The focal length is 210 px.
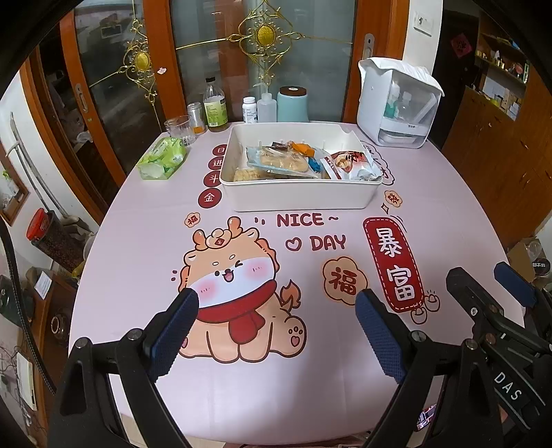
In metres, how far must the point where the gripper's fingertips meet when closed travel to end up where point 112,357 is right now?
0.101

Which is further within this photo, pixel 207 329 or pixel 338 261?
pixel 338 261

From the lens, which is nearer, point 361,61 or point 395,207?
point 395,207

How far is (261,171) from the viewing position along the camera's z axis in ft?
1.517

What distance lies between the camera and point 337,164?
391 mm

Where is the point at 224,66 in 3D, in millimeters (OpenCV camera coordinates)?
(-169, -565, 537)

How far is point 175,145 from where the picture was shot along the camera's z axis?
52.5 cm

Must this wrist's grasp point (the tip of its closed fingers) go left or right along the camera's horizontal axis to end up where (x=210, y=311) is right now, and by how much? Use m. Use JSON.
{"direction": "left", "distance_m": 0.101}

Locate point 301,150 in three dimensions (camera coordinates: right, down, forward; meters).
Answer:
(0.063, -0.196, 0.468)

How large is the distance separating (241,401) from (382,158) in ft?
2.263

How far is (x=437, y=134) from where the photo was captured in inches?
77.98

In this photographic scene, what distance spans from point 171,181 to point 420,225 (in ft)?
2.052

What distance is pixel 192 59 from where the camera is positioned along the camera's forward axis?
496 mm

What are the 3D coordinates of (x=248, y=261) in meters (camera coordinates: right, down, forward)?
(-0.044, 0.049, 0.365)

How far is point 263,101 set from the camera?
0.561m

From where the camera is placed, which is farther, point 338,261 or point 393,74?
point 393,74

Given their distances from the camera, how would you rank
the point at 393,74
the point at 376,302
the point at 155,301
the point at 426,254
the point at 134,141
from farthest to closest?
1. the point at 134,141
2. the point at 393,74
3. the point at 426,254
4. the point at 155,301
5. the point at 376,302

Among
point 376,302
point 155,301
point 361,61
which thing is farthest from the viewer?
point 361,61

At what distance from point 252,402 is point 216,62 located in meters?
0.880

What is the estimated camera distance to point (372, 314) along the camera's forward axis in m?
0.090

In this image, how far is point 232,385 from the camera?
0.244 meters

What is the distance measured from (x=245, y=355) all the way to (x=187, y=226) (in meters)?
0.272

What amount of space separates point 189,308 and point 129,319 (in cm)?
31.0

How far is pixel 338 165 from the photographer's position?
1.268 feet

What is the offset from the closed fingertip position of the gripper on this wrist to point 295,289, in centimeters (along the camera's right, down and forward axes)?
(3.4, 5.6, 20.4)

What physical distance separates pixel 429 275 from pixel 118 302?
2.003 ft

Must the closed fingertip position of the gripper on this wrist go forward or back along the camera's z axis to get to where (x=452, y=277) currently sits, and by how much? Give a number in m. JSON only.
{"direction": "back", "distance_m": 0.028}
